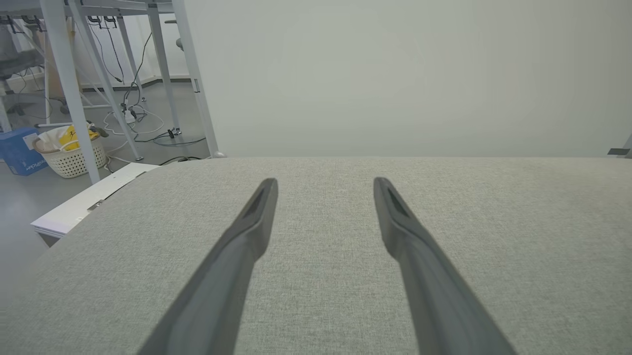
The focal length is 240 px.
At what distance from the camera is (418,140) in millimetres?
649

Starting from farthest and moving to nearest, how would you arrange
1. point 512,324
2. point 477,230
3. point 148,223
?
point 148,223 > point 477,230 > point 512,324

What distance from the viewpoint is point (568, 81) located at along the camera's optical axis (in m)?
0.540

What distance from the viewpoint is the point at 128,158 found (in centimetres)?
127.5

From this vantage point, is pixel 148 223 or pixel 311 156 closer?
pixel 148 223

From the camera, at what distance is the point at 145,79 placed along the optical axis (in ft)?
8.164

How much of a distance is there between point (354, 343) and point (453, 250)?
0.139 metres

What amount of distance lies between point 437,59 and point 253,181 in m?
0.493

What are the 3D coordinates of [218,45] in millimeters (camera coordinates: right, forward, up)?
(-235, 577, 297)

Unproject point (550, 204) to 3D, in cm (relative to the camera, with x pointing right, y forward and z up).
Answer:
(30.9, 30.4, -4.9)

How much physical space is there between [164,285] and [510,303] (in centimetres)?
31.3

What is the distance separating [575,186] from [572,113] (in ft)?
1.260

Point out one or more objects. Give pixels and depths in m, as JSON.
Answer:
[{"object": "laundry basket", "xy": [69, 153], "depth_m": 1.094}]

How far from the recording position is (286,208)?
30.9 centimetres

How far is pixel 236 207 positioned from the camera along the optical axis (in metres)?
0.317

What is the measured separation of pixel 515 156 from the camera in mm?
647

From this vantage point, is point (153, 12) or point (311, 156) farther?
point (153, 12)

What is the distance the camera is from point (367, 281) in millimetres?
220
